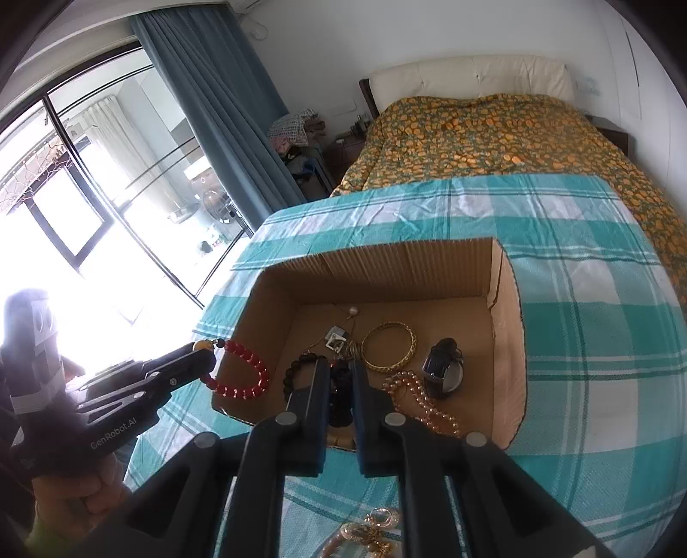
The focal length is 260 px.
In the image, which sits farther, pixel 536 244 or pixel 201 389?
pixel 201 389

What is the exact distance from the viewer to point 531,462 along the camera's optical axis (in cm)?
15.4

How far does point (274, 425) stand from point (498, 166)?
1.313 meters

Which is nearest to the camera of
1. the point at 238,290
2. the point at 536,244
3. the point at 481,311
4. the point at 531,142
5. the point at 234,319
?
the point at 481,311

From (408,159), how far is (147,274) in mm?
2486

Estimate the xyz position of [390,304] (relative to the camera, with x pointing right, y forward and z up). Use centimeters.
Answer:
(6.6, 33.5, -1.0)

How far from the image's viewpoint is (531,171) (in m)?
0.830

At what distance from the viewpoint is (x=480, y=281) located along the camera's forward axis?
0.267 meters

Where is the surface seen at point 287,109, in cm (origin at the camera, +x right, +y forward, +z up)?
(-49.9, 205.5, 181.5)

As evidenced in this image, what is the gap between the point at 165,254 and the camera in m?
2.459

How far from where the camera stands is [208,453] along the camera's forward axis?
0.060 meters

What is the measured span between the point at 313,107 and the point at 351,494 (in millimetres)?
2650

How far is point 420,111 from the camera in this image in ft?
4.657

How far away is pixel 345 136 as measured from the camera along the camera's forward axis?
2094 mm

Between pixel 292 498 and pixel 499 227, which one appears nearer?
pixel 292 498

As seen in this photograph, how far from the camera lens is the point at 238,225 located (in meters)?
2.024

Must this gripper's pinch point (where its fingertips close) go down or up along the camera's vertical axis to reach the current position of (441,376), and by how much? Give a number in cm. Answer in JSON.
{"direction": "down", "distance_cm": 2.5}

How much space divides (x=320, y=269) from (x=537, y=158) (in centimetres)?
129.3

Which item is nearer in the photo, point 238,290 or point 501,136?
point 238,290

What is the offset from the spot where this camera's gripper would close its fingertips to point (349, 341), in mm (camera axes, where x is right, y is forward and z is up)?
(12, 189, -18)

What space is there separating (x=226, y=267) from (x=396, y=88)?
6.347ft

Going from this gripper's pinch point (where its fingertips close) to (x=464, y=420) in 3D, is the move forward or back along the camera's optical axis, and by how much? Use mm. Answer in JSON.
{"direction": "forward", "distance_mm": 80}

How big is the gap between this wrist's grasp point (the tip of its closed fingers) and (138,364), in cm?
15.6

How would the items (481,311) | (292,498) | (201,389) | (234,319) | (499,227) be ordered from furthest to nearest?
(234,319)
(201,389)
(499,227)
(481,311)
(292,498)

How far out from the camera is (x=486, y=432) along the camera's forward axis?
0.193m

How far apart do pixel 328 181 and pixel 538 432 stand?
2.390 metres

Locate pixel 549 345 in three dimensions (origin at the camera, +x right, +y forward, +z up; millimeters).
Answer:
(226, 212, -52)
